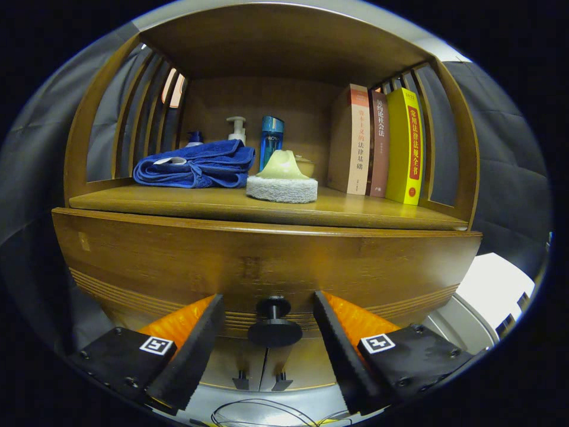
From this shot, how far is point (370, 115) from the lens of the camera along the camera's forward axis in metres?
0.33

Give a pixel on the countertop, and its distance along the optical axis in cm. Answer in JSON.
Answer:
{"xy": [368, 213], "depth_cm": 16.7}

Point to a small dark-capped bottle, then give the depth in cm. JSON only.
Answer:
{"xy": [194, 137], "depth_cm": 41.6}

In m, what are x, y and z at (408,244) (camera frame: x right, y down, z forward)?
(0.113, 0.030, 0.148)

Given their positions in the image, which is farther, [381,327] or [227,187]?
[227,187]

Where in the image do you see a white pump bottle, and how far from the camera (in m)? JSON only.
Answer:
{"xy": [237, 127], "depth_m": 0.429}

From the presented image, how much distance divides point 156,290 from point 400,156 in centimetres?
42.8

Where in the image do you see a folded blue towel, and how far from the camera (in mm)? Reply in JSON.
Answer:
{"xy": [197, 166], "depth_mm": 232}

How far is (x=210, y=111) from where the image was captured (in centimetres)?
43.6

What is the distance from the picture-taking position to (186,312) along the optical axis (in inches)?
3.97

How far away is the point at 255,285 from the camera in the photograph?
5.45 inches

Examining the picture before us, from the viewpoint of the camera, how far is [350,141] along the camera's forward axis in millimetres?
340

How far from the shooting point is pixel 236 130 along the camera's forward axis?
1.416 feet

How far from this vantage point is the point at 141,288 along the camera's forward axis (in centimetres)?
12.8

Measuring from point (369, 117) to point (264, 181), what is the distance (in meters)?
0.31

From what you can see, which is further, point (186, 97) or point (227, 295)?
point (186, 97)

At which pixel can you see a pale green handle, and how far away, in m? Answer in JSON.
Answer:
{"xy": [278, 166], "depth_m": 0.189}

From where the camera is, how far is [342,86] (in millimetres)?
450

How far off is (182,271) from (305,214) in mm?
111

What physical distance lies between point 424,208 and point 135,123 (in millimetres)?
552

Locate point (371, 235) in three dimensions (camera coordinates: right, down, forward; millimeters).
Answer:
(69, 19, 142)

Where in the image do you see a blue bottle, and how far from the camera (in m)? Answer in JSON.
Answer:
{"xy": [271, 139], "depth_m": 0.421}
